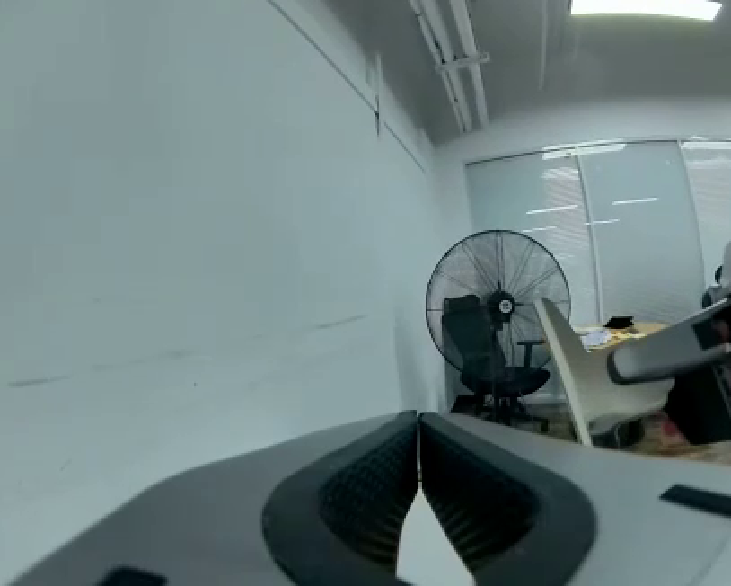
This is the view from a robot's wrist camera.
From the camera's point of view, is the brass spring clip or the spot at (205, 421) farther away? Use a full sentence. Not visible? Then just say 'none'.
none
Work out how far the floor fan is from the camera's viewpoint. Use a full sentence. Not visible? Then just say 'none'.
The range from the camera to the floor fan is 1.21 metres.
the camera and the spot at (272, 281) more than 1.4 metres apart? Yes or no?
No
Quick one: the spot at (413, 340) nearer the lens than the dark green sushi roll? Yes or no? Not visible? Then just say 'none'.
none
